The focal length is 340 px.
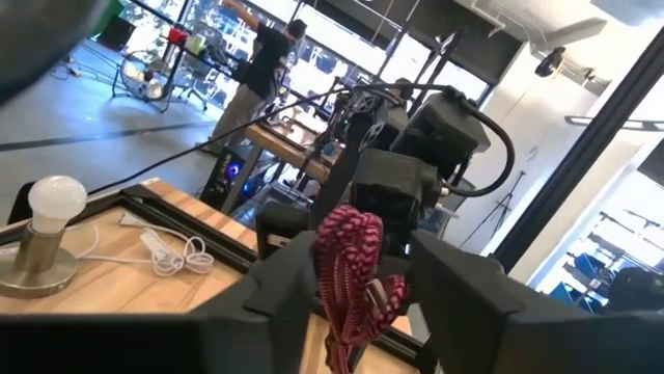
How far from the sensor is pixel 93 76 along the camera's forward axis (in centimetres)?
383.6

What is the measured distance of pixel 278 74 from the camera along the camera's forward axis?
380.8 centimetres

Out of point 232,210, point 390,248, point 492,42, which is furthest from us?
point 492,42

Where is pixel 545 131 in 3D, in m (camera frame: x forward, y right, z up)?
(4.197, 2.655, 0.743)

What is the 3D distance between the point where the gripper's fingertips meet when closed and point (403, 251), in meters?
0.16

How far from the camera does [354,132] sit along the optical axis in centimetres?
62.0

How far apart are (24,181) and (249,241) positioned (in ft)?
6.28

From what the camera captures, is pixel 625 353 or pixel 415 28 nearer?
pixel 625 353

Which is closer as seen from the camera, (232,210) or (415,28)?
(232,210)

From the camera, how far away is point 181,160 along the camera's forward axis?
3.12 metres

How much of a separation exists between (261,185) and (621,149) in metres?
4.04

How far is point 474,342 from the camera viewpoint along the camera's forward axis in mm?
68

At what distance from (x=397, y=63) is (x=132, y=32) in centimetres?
354.9

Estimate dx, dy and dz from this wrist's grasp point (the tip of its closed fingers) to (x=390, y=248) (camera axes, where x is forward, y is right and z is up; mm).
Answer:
(148, 33, -25)

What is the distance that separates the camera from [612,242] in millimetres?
4115

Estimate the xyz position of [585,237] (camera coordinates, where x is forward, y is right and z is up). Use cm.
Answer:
(419.7, 317.2, -59.1)

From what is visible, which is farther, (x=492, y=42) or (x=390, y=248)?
(x=492, y=42)

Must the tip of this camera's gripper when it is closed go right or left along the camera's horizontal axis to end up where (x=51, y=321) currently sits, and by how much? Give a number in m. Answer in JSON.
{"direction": "left", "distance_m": 0.040}

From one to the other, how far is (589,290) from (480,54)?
10.275 ft

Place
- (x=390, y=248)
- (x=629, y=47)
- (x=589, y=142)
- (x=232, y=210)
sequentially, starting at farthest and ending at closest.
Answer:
1. (x=629, y=47)
2. (x=232, y=210)
3. (x=589, y=142)
4. (x=390, y=248)

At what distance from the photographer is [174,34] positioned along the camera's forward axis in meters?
3.96

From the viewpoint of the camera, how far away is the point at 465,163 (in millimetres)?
299

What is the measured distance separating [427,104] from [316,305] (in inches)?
21.47

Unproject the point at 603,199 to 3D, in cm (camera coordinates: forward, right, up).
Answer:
(395.0, 319.6, -11.2)

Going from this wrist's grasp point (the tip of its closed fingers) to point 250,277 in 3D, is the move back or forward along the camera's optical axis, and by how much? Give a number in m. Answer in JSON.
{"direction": "back", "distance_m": 0.037}

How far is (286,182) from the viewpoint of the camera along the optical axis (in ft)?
10.89

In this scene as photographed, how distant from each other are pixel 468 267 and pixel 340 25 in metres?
4.87
